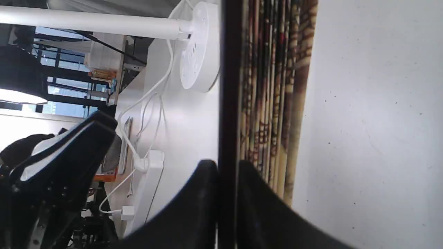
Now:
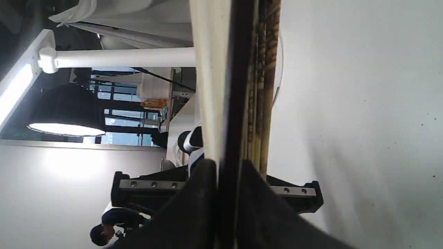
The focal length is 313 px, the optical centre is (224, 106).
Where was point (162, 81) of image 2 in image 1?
[113, 51]
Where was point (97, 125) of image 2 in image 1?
[39, 93]
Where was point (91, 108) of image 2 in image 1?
[33, 74]
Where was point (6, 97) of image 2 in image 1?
out of view
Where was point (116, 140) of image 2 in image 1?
[59, 111]
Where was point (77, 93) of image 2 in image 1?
[17, 57]
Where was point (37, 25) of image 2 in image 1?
out of view
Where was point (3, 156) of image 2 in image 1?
out of view
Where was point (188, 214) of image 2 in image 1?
on the gripper
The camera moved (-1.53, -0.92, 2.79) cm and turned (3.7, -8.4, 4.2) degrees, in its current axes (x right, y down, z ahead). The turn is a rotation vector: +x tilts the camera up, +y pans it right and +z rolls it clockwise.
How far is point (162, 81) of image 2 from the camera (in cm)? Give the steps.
Same point in image 1: (113, 51)
Lens distortion: small
Corrected for the turn = (113, 51) rotated by (-3.7, 8.4, -4.2) degrees = (160, 80)
Shift in x = 160 - 162 = -2 px, too small to triangulate
Estimated depth ~ 250.3 cm
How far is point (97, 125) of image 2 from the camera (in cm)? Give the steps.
Same point in image 1: (39, 93)
Lens distortion: small
Corrected for the turn = (39, 93) rotated by (-3.7, 8.4, -4.2) degrees = (97, 124)
Shift in y = 124 - 125 = -1 px, too small to triangulate
Estimated depth ~ 319.9 cm
